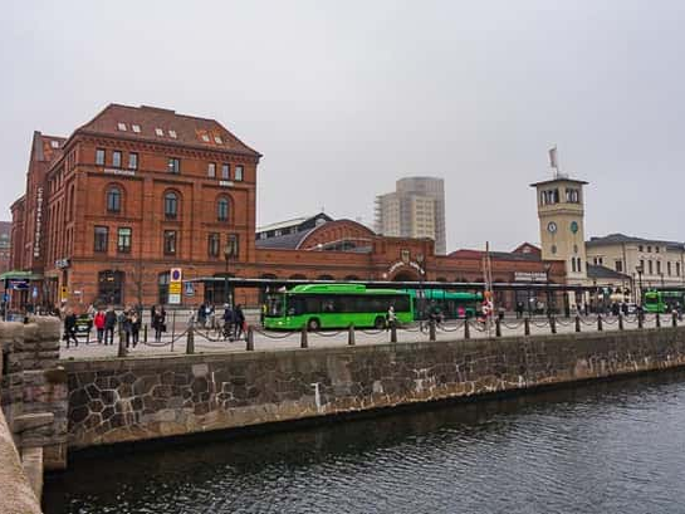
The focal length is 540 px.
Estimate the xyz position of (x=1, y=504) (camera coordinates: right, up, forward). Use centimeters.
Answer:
(-128, -93, 197)

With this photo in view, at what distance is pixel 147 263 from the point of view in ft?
156

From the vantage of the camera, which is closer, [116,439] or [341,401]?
[116,439]

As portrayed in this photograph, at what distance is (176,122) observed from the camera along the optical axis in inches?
2113

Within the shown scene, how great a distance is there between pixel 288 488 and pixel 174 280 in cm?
1041

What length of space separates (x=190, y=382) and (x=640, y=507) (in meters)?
10.7

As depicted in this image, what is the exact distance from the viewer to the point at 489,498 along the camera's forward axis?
36.4 ft

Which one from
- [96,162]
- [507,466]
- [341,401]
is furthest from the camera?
[96,162]

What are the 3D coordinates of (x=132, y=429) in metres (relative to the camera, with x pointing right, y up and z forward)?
(-5.34, -4.38, 13.55)

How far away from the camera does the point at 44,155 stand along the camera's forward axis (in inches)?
2451

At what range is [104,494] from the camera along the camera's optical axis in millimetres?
10549

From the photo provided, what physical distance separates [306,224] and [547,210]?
33741 millimetres

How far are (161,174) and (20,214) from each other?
34014 millimetres

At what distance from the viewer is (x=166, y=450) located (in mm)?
13669

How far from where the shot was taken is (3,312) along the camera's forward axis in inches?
1606

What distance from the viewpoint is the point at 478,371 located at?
22206 millimetres

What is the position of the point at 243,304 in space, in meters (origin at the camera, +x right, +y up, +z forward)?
(-8.86, -4.25, 47.96)

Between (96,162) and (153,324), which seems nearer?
(153,324)

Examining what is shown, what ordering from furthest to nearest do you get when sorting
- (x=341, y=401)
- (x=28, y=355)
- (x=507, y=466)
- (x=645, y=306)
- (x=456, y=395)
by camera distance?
(x=645, y=306), (x=456, y=395), (x=341, y=401), (x=507, y=466), (x=28, y=355)

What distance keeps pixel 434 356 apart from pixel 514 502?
996 centimetres

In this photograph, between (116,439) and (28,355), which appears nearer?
(28,355)

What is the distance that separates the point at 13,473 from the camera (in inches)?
88.9

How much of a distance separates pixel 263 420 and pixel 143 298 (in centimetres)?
3376
